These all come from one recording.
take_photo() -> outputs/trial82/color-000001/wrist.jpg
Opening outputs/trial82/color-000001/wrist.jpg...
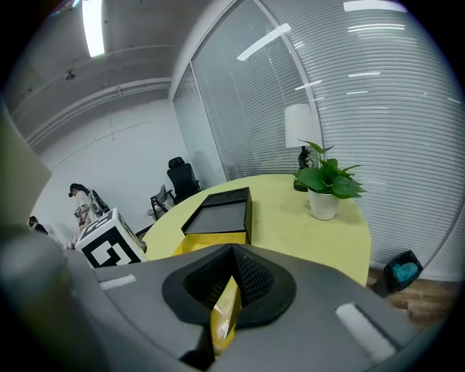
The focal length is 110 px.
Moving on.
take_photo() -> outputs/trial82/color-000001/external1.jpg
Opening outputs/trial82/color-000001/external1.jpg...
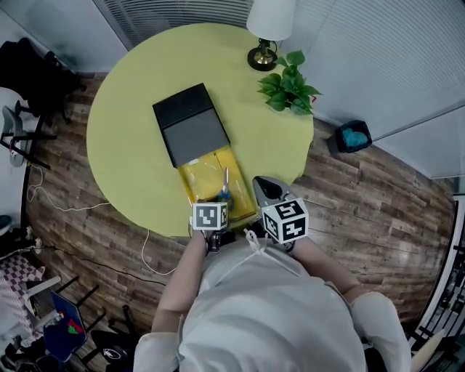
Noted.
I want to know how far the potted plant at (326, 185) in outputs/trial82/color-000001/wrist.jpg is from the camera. 23.1 centimetres.
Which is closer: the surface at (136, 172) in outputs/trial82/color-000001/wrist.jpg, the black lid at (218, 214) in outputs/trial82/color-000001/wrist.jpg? The black lid at (218, 214) in outputs/trial82/color-000001/wrist.jpg.
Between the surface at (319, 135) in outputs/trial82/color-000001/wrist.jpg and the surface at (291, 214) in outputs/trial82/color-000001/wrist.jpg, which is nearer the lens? The surface at (291, 214) in outputs/trial82/color-000001/wrist.jpg.
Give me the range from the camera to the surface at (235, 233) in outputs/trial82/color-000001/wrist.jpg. 27.7 centimetres.
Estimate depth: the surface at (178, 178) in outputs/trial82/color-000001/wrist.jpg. 214.8 centimetres.
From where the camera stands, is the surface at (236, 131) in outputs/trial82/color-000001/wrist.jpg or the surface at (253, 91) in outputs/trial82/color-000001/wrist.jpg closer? The surface at (253, 91) in outputs/trial82/color-000001/wrist.jpg.
